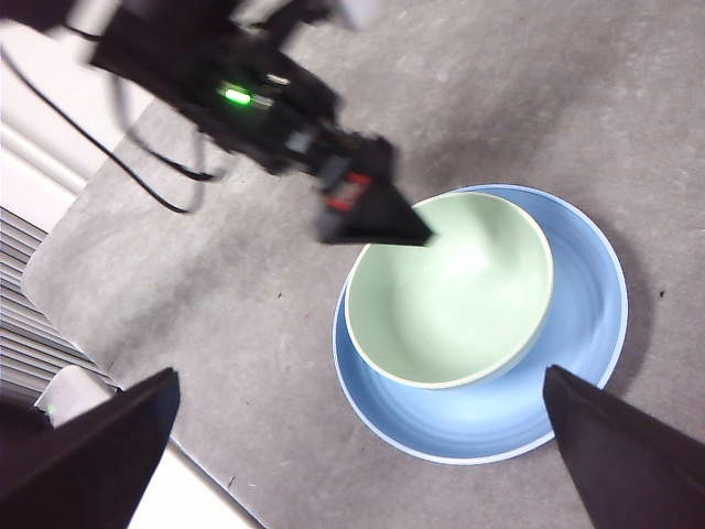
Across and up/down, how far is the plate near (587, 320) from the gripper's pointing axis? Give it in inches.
right: 5.6 inches, down: 3.0 inches

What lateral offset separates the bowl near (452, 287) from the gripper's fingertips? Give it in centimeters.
right: 6.7 centimeters

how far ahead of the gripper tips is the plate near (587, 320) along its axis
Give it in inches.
6.9 inches

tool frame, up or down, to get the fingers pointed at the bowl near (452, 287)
down

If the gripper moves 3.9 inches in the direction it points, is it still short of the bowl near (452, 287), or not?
yep

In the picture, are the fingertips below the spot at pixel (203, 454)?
nope

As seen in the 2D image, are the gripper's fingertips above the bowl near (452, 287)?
nope

